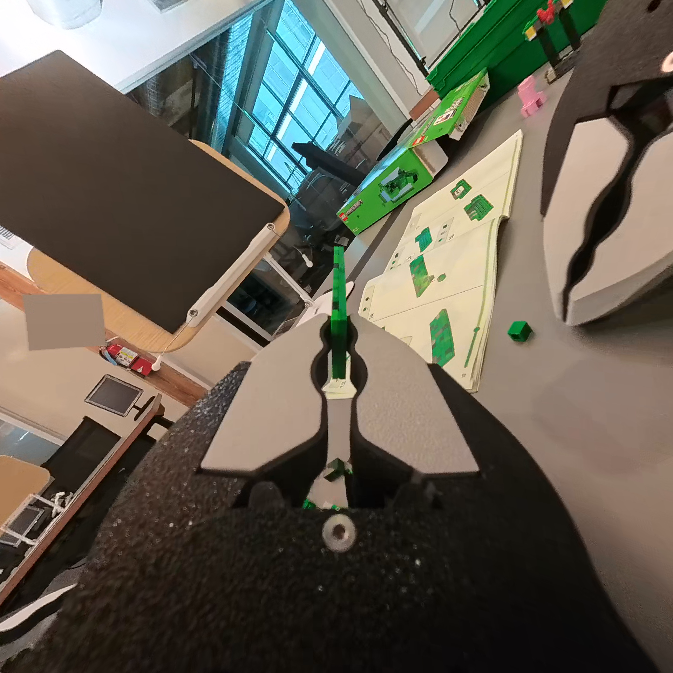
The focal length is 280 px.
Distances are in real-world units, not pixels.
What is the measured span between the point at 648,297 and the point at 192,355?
3.914 meters

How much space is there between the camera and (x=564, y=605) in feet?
0.138

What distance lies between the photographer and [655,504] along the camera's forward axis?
3.79 inches

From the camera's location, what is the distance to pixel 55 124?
1.403 feet

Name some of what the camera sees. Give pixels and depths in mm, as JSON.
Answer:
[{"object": "green bin", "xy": [502, 47], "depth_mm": 499}, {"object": "flat green Lego plate assembly", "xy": [338, 280], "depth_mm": 144}, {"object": "grey table", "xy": [582, 419], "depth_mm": 127}, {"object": "green set box", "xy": [389, 193], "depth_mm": 599}]

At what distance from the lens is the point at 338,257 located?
6.76 inches

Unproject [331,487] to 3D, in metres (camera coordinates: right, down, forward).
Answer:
(-0.004, 0.116, 0.217)

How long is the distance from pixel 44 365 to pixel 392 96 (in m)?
5.068

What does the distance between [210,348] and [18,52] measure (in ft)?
9.151

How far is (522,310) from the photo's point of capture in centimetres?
19.1

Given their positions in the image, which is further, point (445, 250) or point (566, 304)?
point (445, 250)

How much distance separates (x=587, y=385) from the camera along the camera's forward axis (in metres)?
0.134

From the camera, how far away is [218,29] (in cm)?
264.5

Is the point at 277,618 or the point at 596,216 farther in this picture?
the point at 596,216

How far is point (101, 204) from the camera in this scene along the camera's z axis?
415mm

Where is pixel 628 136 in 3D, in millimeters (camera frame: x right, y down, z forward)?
(116, -80, 112)

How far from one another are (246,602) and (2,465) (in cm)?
191.3

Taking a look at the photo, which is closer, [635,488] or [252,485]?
[252,485]
